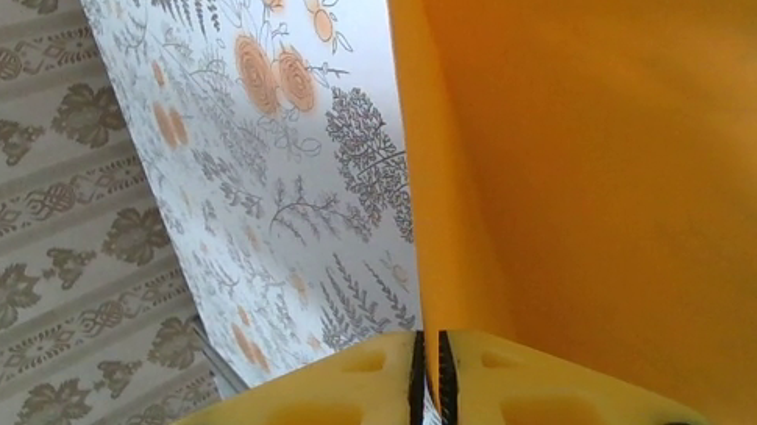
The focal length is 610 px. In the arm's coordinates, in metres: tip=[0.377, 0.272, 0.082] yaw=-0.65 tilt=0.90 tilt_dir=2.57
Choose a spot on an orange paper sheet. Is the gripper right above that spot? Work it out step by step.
Orange paper sheet: at (623, 175)
Spot straight below the gripper: (673, 191)
Offset right in the picture ≈ -0.012 m
Offset up in the picture ≈ -0.002 m
Picture right, in the arm's axes = (cos(yaw), sin(yaw)) = (cos(-0.65), sin(-0.65)) = (0.796, -0.605)
Picture up, in the arm's axes = (-sin(yaw), cos(yaw)) = (0.605, 0.796)
Move = offset right × picture right + offset up × picture up = -0.012 × (0.796, -0.605) + (-0.002) × (0.605, 0.796) = (-0.011, 0.006) m
Goal = tip + move = (0.377, 0.272) + (-0.011, 0.006) = (0.366, 0.278) m
Length of the move = √((-0.011)² + 0.006²) = 0.013 m
Lined up (within 0.02 m)? 0.013 < 0.02, so yes
